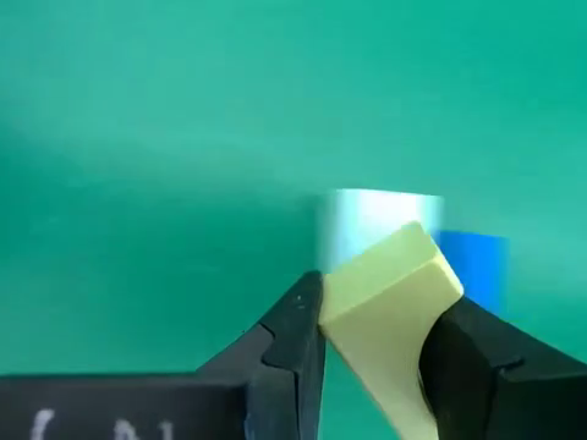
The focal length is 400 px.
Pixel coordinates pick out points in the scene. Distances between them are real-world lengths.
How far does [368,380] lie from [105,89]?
11.5 centimetres

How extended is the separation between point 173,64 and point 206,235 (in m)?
0.057

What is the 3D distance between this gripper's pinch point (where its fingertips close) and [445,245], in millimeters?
47

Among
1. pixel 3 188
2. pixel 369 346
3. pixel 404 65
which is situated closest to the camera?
pixel 369 346

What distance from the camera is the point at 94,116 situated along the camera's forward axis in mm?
128

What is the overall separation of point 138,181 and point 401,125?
9.6 cm

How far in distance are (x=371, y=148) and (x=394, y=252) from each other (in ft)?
0.229

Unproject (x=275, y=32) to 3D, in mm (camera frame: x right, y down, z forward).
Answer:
(-6, -65, 139)

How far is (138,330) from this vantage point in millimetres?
134

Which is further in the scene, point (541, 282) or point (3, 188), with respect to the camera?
point (541, 282)

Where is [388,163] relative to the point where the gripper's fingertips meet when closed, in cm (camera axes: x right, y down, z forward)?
(1.7, -4.2, 4.2)

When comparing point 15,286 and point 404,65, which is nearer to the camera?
point 15,286

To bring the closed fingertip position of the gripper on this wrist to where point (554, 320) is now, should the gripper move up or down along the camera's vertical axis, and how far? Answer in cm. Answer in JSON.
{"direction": "down", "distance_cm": 2.6}

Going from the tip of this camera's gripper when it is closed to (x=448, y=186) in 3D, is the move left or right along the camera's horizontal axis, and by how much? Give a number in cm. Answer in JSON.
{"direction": "right", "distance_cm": 4.3}

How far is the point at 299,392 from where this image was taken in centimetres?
6.1

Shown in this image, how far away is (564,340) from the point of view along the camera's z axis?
17.1cm

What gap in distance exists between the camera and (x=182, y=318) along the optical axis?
13.7 cm

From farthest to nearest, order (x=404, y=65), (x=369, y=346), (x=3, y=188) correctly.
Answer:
(x=404, y=65), (x=3, y=188), (x=369, y=346)

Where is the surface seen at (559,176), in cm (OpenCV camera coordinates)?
(11.9, -1.9, 16.7)

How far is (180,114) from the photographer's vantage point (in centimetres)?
13.4

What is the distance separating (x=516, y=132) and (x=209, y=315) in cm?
14.4

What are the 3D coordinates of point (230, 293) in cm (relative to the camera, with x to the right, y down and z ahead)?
(-2.2, 2.6, 14.0)

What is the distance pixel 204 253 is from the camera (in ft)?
0.452

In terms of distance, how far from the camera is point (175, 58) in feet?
0.435

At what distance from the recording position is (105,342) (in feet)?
0.433

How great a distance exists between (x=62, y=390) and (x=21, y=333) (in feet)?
0.366
